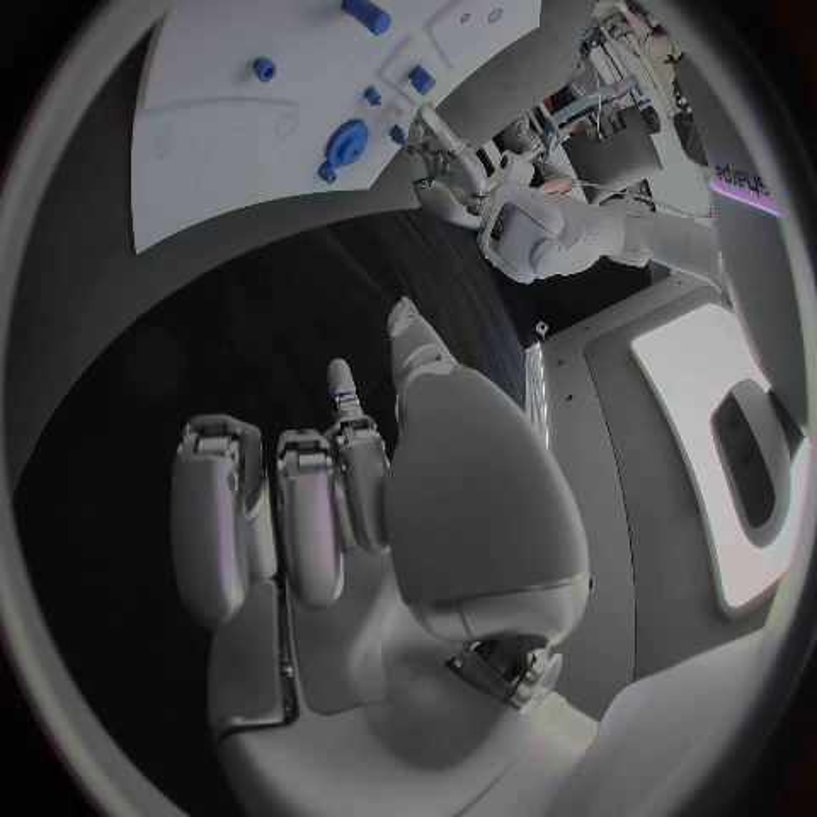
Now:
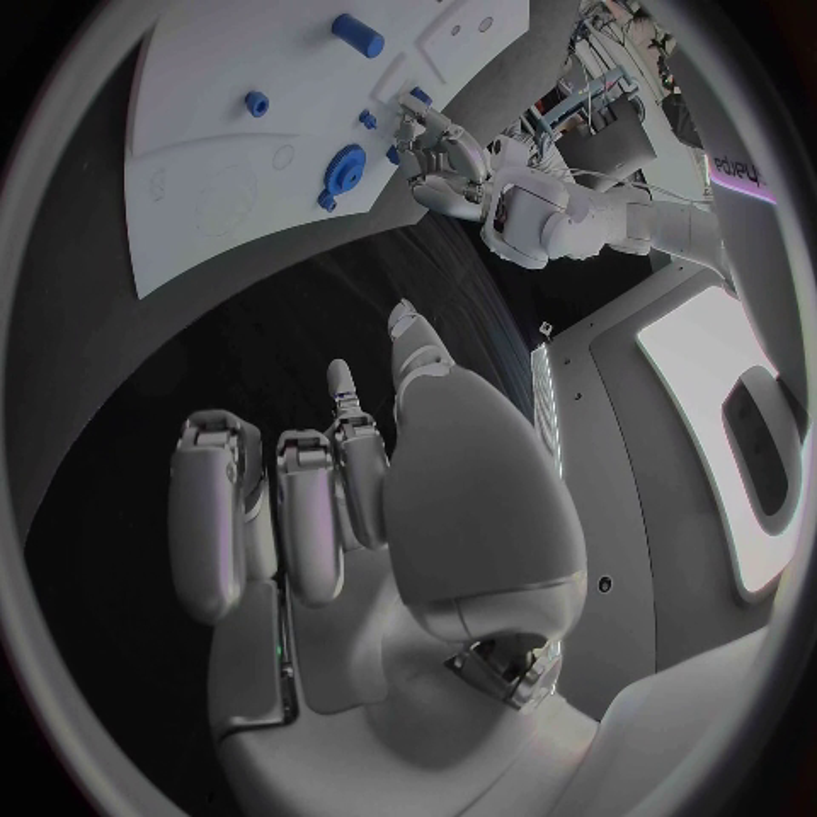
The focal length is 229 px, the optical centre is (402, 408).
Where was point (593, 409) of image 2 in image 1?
[583, 411]
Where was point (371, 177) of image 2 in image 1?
[373, 154]
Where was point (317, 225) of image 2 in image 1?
[316, 197]
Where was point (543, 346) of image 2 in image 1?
[538, 345]
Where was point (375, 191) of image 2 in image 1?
[376, 169]
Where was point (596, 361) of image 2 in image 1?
[590, 365]
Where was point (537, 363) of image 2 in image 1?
[530, 361]
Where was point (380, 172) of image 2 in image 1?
[382, 150]
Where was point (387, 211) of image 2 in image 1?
[387, 192]
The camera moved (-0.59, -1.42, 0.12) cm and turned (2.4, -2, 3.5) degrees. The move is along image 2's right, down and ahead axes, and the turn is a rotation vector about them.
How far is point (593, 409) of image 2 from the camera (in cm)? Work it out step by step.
Same point in image 1: (583, 411)
Lens distortion: too large to triangulate
Depth by eye: about 151.3 cm
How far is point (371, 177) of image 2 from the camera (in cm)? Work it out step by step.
Same point in image 1: (373, 154)
Lens distortion: too large to triangulate
Depth by eye: about 29.3 cm
